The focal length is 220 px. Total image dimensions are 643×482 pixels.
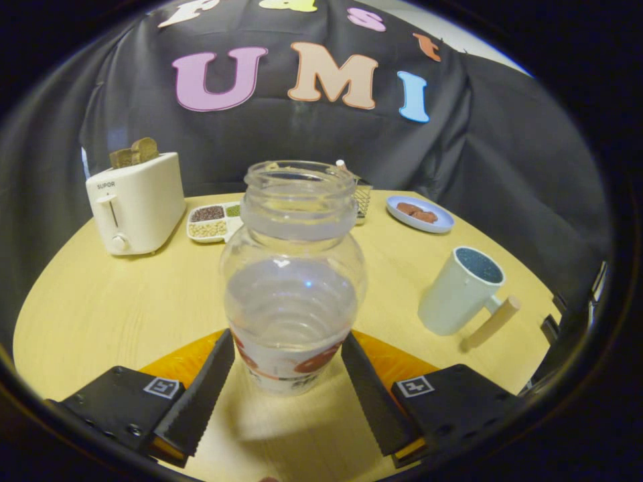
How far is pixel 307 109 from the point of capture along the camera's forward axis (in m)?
0.596

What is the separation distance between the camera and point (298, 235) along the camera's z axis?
7.0 centimetres

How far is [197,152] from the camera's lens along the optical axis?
542mm

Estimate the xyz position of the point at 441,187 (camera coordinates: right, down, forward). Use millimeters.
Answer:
(616, -316, 974)

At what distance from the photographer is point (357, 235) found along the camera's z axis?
1.398 ft

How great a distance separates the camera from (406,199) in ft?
2.091

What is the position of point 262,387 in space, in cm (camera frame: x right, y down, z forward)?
(-4.2, 13.2, 13.0)

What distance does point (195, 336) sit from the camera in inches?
6.97

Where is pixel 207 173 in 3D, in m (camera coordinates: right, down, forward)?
(-0.350, -0.251, 0.592)

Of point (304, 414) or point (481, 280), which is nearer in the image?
point (304, 414)

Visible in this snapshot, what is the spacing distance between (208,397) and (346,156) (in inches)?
32.18

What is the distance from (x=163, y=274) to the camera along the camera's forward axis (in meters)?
0.244

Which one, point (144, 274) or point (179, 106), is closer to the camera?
point (144, 274)

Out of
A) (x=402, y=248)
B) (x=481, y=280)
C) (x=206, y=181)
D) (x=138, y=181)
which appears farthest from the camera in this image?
(x=206, y=181)

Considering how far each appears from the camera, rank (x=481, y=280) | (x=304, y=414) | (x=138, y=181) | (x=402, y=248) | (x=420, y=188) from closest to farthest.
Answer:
(x=304, y=414) < (x=481, y=280) < (x=138, y=181) < (x=402, y=248) < (x=420, y=188)

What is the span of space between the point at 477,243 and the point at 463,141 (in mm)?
825

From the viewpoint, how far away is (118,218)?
20.8cm

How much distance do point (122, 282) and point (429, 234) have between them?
0.615m

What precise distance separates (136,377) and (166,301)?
19.0 cm

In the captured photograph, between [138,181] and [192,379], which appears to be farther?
[138,181]

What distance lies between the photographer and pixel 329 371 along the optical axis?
0.170 m

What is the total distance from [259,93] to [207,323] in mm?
700

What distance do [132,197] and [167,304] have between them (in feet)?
0.569
